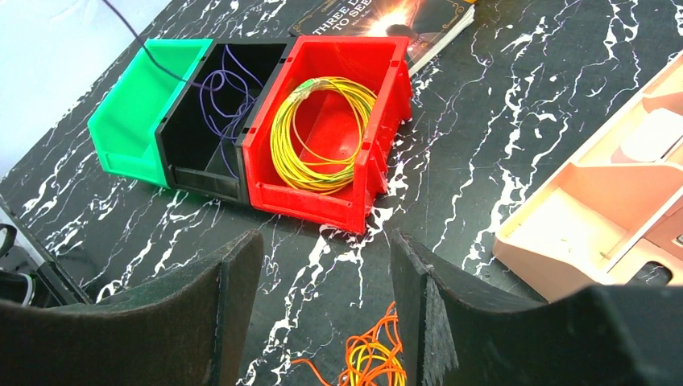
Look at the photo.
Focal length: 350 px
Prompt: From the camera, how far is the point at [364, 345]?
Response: The range from the camera to the point at [364, 345] is 265 mm.

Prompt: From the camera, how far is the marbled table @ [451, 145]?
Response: The range from the camera to the marbled table @ [451, 145] is 345 mm.

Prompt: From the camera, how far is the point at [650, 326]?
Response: The range from the camera to the point at [650, 326] is 31 mm.

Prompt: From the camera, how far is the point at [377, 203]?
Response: The range from the camera to the point at [377, 203] is 341 mm.

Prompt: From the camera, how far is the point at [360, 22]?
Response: The range from the camera to the point at [360, 22] is 456 mm.

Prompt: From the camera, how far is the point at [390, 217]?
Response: The range from the camera to the point at [390, 217] is 330 mm.

